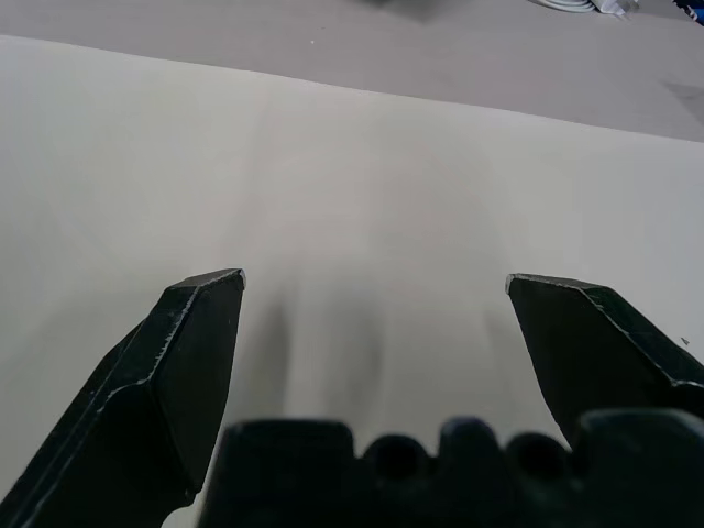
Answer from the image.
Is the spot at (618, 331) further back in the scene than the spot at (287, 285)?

no

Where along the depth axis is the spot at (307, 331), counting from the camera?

12.6 cm

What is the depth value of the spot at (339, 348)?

12.4 cm

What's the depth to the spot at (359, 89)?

22.4 cm

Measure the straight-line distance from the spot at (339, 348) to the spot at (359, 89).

15.2 cm

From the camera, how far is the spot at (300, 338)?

12.4 cm

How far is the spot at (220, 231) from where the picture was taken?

14.3 cm

